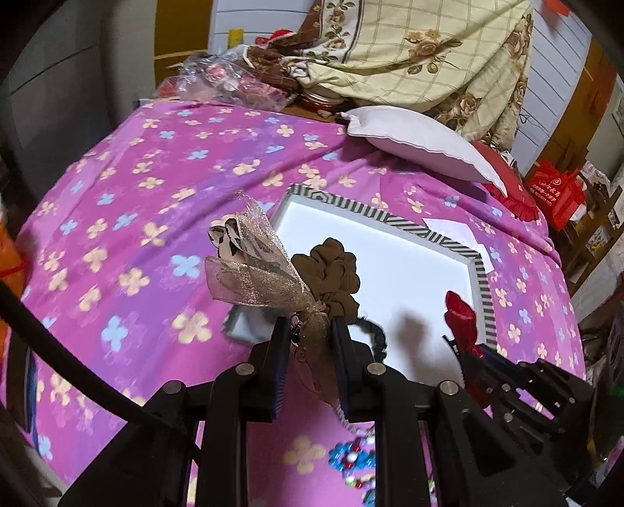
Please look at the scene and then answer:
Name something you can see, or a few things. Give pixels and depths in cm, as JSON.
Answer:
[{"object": "sheer gold ribbon bow", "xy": [254, 269], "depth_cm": 10.4}, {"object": "brown scrunchie", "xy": [332, 273], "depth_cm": 15.4}, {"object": "tray", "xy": [437, 238], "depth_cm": 34.1}]

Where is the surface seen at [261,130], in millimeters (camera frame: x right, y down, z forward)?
(-115, -298, 479)

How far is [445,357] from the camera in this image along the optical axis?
0.851ft

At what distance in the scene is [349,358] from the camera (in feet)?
0.29

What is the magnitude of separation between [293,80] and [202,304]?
0.74 m

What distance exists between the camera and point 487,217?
1.518 ft

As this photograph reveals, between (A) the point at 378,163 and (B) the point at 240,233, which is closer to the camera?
(B) the point at 240,233

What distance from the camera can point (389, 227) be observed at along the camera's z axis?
350 mm

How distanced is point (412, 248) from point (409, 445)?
344mm

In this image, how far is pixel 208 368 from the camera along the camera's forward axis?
209mm

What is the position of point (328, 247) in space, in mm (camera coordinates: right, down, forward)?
(12, -10, 170)

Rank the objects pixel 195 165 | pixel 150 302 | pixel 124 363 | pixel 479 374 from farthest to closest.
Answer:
pixel 195 165 → pixel 150 302 → pixel 124 363 → pixel 479 374

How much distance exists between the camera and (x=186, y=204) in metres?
0.30

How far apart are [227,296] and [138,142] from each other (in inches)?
20.92

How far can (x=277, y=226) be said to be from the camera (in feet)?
1.05

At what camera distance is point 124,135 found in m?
0.39

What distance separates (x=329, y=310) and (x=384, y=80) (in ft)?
2.86

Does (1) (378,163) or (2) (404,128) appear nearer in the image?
(2) (404,128)
